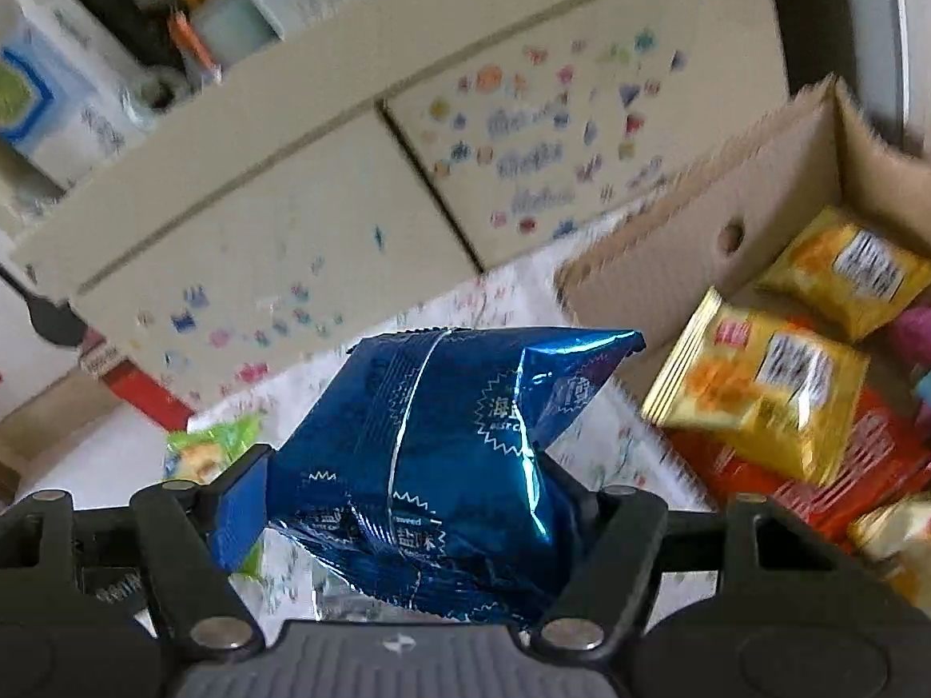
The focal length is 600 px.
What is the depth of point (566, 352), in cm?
12.0
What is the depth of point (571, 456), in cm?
28.5
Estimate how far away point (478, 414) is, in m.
0.113
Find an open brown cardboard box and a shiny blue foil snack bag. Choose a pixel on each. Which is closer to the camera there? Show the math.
Open brown cardboard box: at (721, 192), depth ≈ 24.2 cm
Shiny blue foil snack bag: at (441, 456), depth ≈ 11.0 cm
Compare the depths: 11.0 < 24.2
Closer to the camera: shiny blue foil snack bag
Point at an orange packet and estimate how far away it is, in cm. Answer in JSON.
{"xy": [873, 456], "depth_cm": 16.6}
